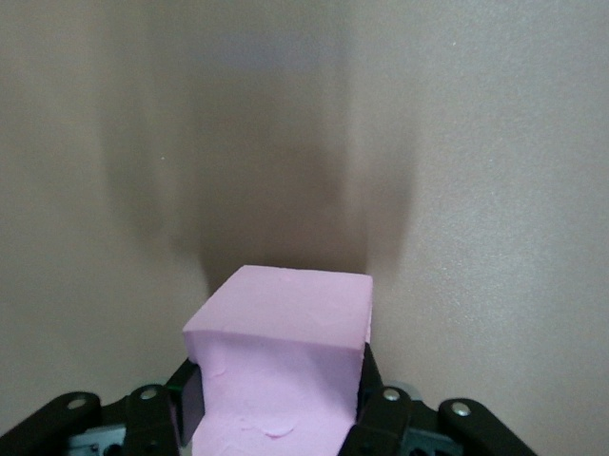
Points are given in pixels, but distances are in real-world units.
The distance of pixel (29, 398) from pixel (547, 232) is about 12.8 inches.
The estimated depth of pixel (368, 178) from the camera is 6.5 inches.
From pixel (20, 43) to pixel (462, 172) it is 8.5 inches.
